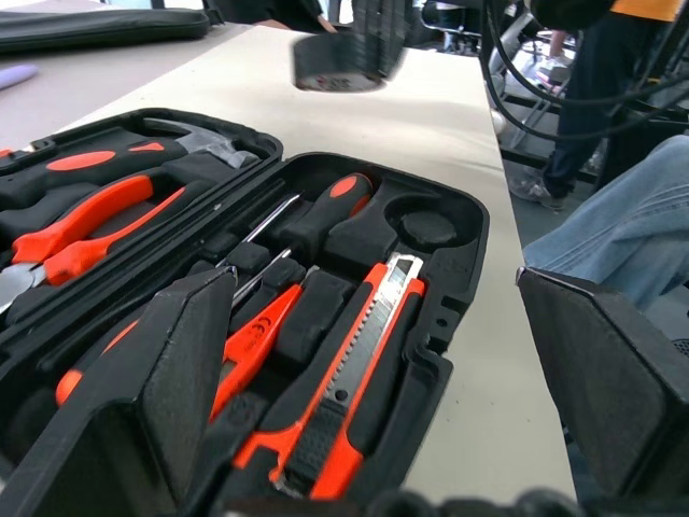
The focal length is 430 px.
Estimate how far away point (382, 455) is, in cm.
14.0
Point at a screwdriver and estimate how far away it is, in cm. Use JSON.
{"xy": [348, 196], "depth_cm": 26.3}
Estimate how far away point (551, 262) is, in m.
0.847
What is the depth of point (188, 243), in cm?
21.3
